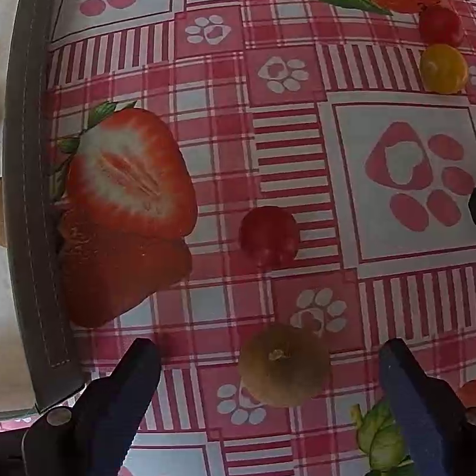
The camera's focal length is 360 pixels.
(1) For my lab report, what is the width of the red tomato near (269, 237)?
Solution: 1.9 centimeters
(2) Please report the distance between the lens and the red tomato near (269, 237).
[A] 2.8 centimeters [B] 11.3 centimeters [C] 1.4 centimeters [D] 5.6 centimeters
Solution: [B]
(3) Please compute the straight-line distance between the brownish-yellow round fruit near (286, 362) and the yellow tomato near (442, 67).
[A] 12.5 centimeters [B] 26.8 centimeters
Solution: [A]
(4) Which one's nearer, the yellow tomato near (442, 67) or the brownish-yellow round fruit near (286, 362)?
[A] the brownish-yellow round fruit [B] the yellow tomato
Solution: [A]
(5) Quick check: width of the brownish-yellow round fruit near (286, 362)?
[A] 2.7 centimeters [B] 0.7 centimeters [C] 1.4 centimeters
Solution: [A]
